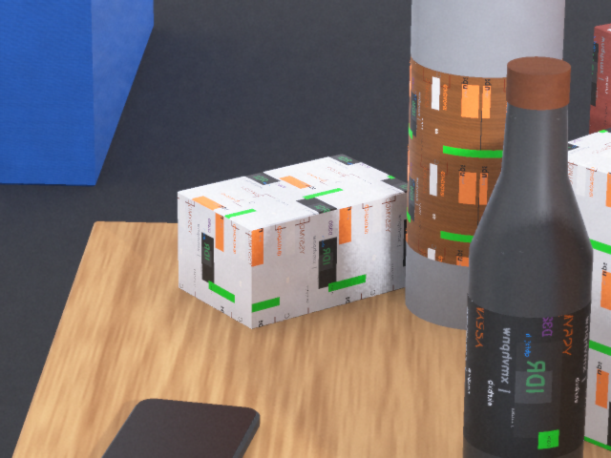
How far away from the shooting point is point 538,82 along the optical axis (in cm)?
118.1

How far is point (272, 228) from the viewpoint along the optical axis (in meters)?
1.47

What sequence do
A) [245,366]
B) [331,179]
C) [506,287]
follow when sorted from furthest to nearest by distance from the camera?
[331,179] > [245,366] > [506,287]

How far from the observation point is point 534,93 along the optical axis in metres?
1.18

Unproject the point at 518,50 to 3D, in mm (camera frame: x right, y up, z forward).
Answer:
(120, 101, 1428)

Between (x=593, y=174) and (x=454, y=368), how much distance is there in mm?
186

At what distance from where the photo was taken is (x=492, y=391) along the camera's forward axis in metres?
1.23

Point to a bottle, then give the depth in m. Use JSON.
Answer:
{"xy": [529, 284], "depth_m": 1.201}

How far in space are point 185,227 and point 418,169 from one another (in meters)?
0.15

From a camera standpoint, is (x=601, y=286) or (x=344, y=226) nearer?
(x=601, y=286)

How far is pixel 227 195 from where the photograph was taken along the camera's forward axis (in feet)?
4.97

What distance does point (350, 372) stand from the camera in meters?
1.43

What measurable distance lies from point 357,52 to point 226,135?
0.52m

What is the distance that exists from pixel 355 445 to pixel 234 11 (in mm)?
3560

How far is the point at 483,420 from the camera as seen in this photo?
1.24 m

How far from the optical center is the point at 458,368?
143.4 centimetres

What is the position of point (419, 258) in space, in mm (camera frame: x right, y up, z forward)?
(67, -17, 1491)
